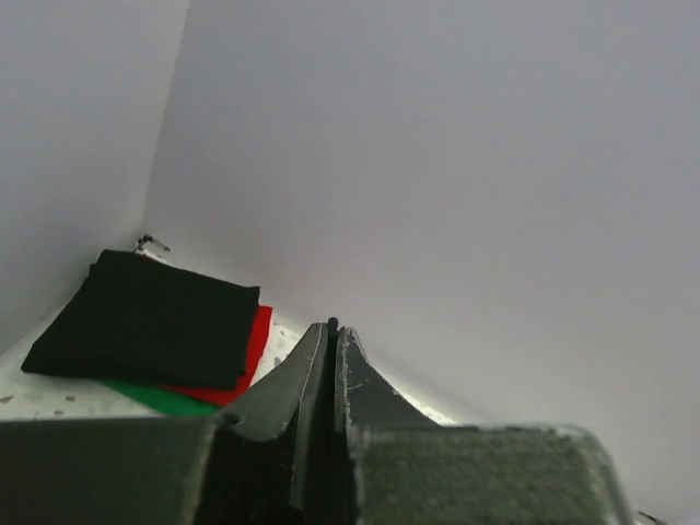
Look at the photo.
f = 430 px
Looking at this photo, what's the depth of the spot at pixel (x=335, y=276)? Tell me briefly.
The depth is 72.0 cm.
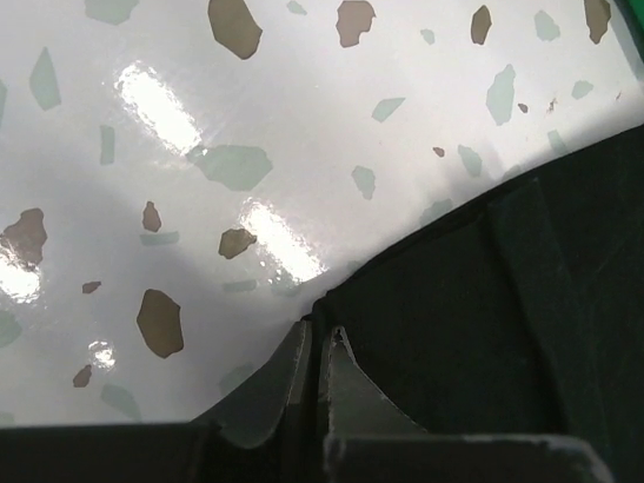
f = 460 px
Looking at this photo, what's the depth of the spot at pixel (x=323, y=405)? Tell me briefly.
The depth is 8.4 cm.
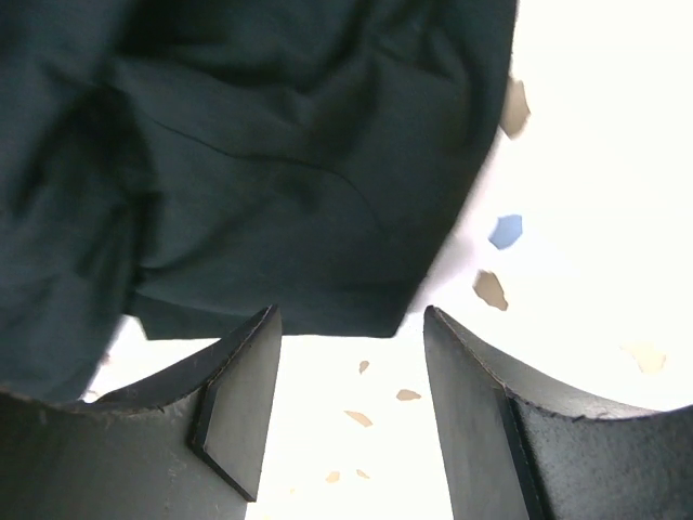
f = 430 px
Looking at this photo, what's the depth of the spot at pixel (x=463, y=303)? Tell me briefly.
The depth is 18.1 cm.
